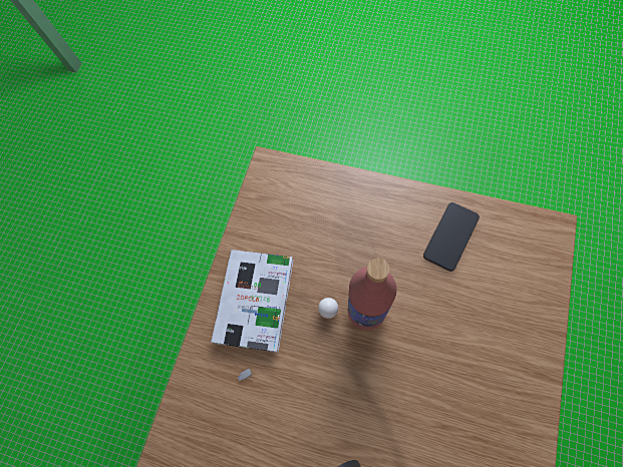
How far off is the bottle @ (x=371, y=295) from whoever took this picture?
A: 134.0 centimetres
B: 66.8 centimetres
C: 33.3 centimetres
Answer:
B
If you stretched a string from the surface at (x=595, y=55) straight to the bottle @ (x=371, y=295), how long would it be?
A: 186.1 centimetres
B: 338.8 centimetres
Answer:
A
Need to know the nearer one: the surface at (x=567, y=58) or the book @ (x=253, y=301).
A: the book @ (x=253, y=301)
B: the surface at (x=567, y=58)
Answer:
A
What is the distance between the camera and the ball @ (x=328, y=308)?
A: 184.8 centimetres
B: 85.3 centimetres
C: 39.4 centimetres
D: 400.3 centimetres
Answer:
B
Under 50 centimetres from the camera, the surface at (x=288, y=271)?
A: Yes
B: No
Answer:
B
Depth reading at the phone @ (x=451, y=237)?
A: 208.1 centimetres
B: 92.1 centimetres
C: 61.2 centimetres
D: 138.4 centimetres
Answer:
B
